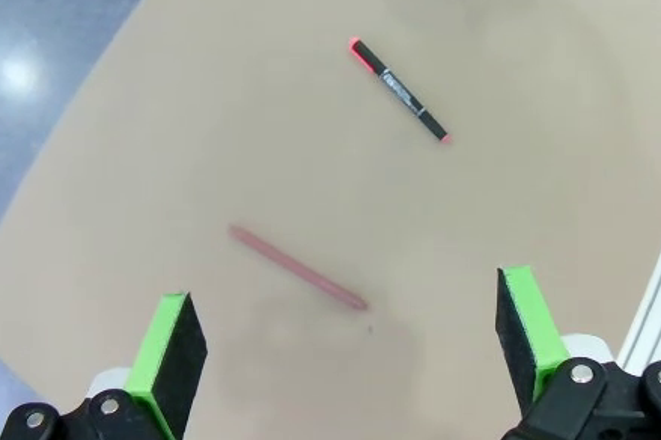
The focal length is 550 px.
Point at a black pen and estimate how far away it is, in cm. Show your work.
Position in the image: (359, 48)
Edge pixels: (350, 40), (449, 139)
Span in pixels = √((449 − 350)² + (139 − 40)²) = 140 px
True span ≈ 13.7 cm
Depth = focal length × true span ÷ span in pixels = 550 × 13.7 ÷ 140 = 53.8 cm
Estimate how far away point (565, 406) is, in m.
0.085
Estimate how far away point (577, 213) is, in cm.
48.1
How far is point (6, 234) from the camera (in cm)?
50.4
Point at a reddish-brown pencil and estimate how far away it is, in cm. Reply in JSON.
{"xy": [238, 232], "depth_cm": 48.9}
